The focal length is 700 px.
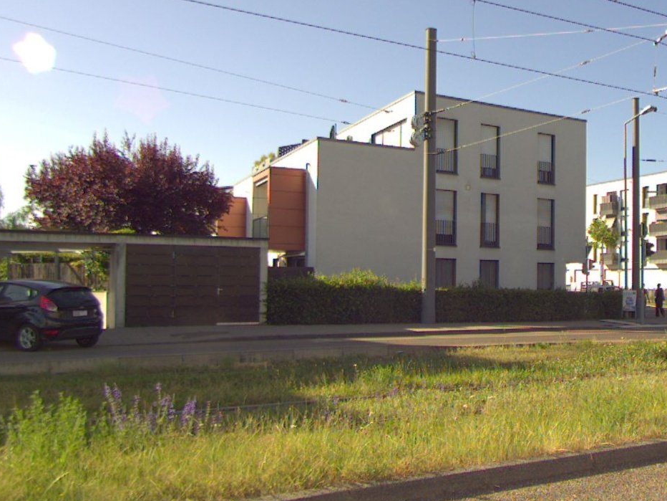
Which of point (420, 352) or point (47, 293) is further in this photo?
point (47, 293)

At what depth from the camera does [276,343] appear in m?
15.2

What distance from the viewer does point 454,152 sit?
29.8 m

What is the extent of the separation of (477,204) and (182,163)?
12.5m

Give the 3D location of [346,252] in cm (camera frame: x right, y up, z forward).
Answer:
(58, -8, 2771)

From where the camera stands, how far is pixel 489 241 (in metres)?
30.6

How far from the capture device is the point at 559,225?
105 feet

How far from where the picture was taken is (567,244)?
32.2m

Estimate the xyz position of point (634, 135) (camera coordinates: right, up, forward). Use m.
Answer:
(14.34, 5.33, 32.07)

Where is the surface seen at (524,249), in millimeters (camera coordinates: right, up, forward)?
(8678, 83, 31132)

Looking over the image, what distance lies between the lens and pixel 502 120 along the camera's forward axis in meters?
30.9

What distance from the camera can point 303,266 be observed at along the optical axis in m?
27.0

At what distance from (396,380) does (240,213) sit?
29.6m

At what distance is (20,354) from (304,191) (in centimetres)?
1587

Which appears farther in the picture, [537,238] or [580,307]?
[537,238]

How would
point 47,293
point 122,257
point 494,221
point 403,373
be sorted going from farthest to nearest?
1. point 494,221
2. point 122,257
3. point 47,293
4. point 403,373

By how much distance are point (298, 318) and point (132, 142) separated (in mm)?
11314

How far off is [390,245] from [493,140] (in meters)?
7.03

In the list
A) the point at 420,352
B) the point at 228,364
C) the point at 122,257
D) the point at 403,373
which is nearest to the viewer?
the point at 403,373

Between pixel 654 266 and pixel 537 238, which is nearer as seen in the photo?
pixel 537 238

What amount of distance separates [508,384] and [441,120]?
70.8 ft

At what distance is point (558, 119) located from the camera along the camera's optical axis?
32.2m

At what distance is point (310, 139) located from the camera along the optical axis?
90.4 feet
